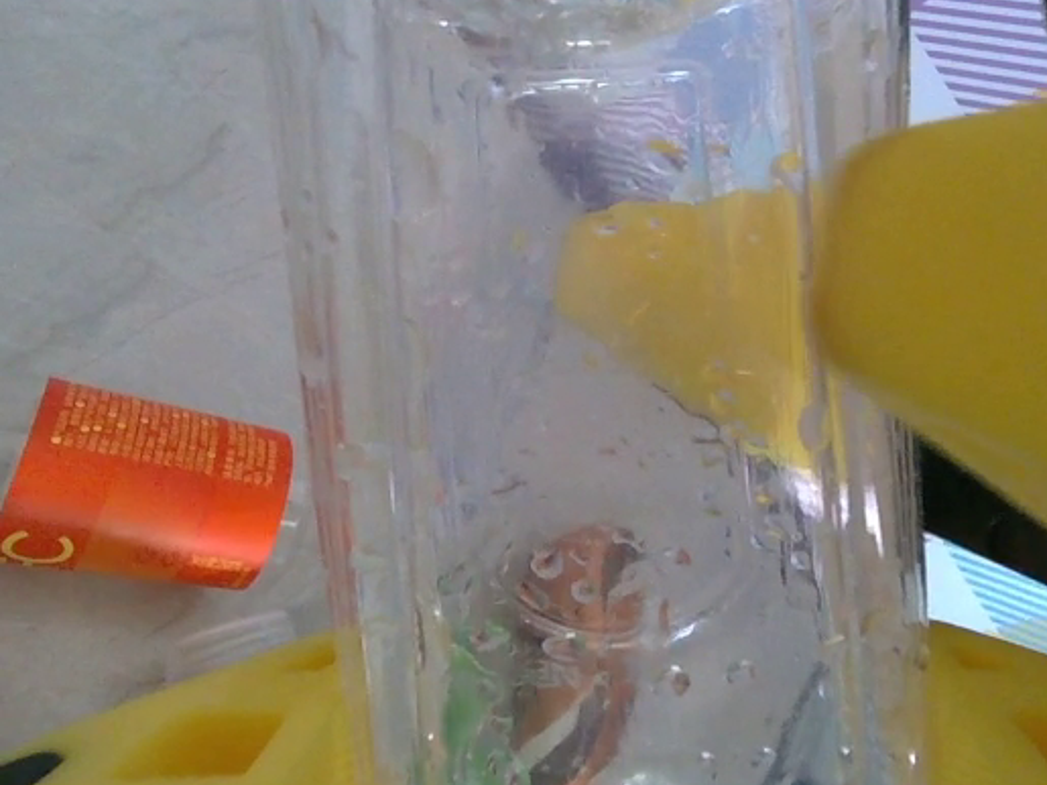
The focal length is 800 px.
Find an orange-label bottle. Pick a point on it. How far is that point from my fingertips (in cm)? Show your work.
Where the fingertips would meet: at (645, 664), depth: about 9.3 cm
Orange-label bottle: at (129, 487), depth: about 24.2 cm
Forward = object depth - fingertip depth = 24.2 - 9.3 = 14.9 cm
Right of the fingertips: about -15.7 cm
Down from the fingertips: about 0.3 cm
Distance = sqrt(forward^2 + right^2 + down^2) = sqrt(14.9^2 + (-15.7)^2 + 0.3^2) = 21.6 cm
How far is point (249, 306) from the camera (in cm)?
36.5
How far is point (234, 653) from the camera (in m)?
0.29
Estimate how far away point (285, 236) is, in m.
0.40
